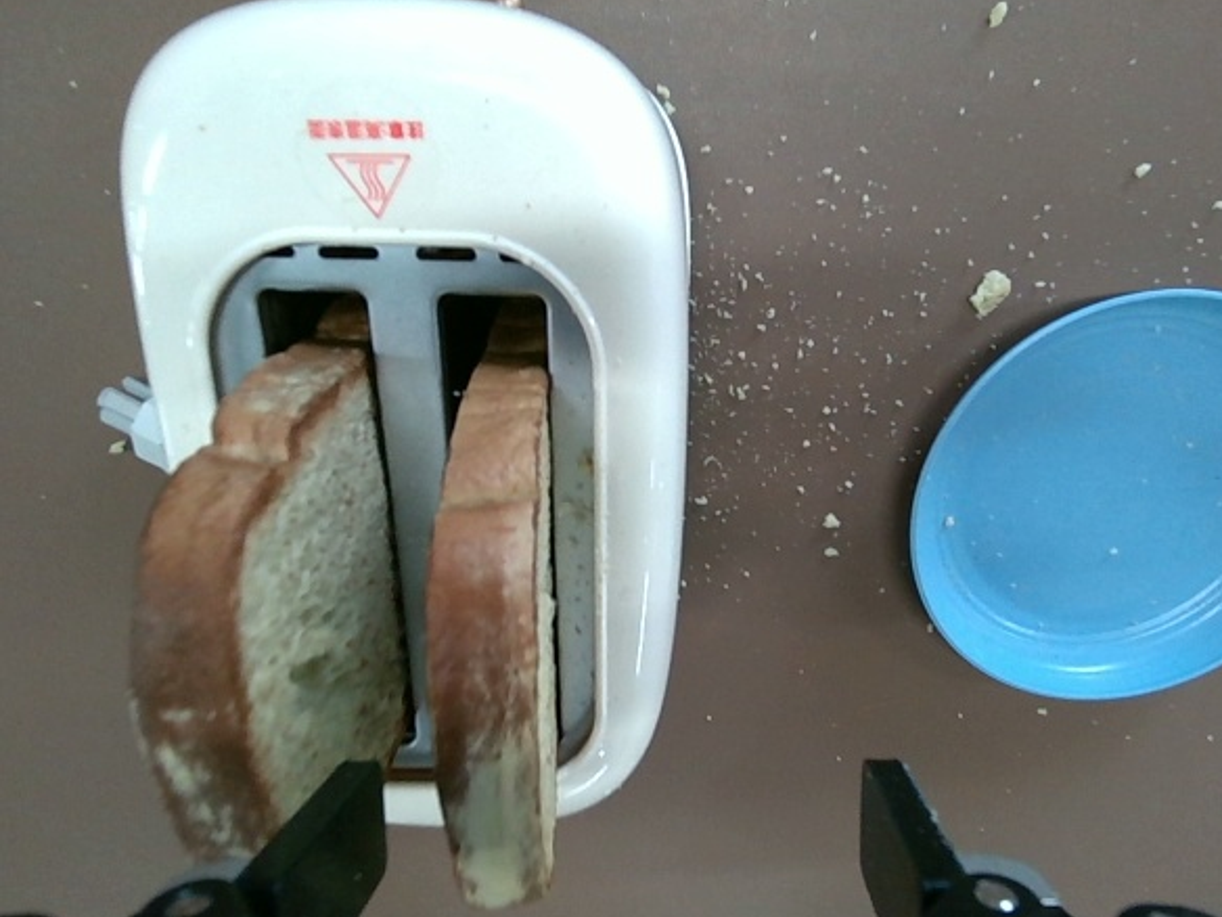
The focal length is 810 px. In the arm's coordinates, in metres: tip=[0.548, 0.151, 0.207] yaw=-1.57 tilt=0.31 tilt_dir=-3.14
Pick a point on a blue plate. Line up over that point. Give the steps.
Blue plate: at (1126, 505)
Going straight down, the gripper lands at: (636, 627)
Offset right in the image ~ 0.220 m
Offset up in the image ~ -0.042 m (measured parallel to the ground, though from here the point appears above the landing spot)
Image right, in the arm's axes = (cos(yaw), sin(yaw)) = (cos(-1.57), sin(-1.57)) = (0.001, -1.000)
Image up, in the arm's axes = (-sin(yaw), cos(yaw)) = (1.000, 0.001)
Move = offset right * image right + offset up * image up = 0.220 * (0.001, -1.000) + (-0.042) * (1.000, 0.001) = (-0.042, -0.220) m
Target = tip + move = (0.548, 0.151) + (-0.042, -0.220) = (0.506, -0.069) m
Length of the move = sqrt((-0.042)**2 + (-0.220)**2) = 0.224 m
Lined up before the move (within 0.02 m)? 0.224 >= 0.02, so no
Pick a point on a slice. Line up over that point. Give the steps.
Slice: at (490, 583)
Going straight down, the gripper lands at: (636, 627)
Offset right in the image ~ -0.020 m
Offset up in the image ~ 0.052 m
Image right, in the arm's axes = (cos(yaw), sin(yaw)) = (cos(-1.57), sin(-1.57)) = (0.001, -1.000)
Image up, in the arm's axes = (-sin(yaw), cos(yaw)) = (1.000, 0.001)
Move = offset right * image right + offset up * image up = -0.020 * (0.001, -1.000) + 0.052 * (1.000, 0.001) = (0.052, 0.020) m
Target = tip + move = (0.548, 0.151) + (0.052, 0.020) = (0.600, 0.171) m
Length of the move = sqrt(0.052**2 + 0.020**2) = 0.056 m
Lined up before the move (within 0.02 m)? 0.056 >= 0.02, so no
